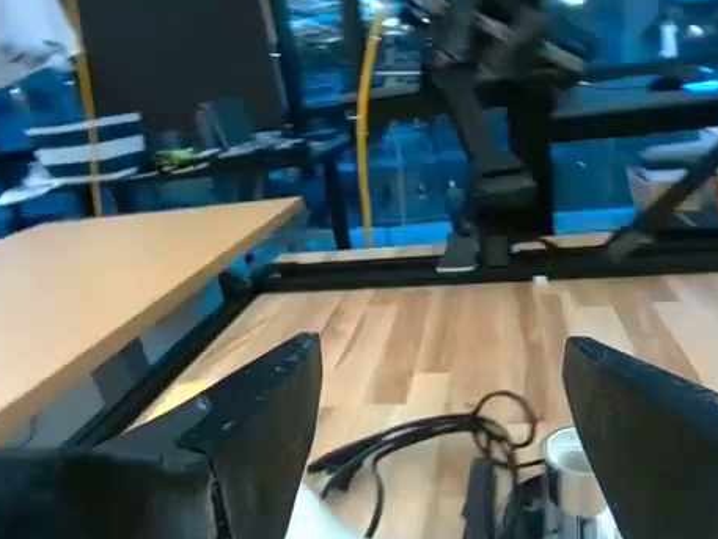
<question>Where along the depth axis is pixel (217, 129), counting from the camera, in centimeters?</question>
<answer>Around 193.7 cm.</answer>
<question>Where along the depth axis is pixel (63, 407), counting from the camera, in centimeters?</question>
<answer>Around 50.2 cm.</answer>
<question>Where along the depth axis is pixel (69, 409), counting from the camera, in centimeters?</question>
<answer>Around 50.2 cm.</answer>
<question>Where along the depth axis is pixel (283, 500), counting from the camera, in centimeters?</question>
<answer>Around 8.5 cm.</answer>
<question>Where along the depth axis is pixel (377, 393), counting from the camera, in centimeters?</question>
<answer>Around 46.7 cm.</answer>
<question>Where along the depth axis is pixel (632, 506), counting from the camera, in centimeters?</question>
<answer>Around 8.0 cm.</answer>
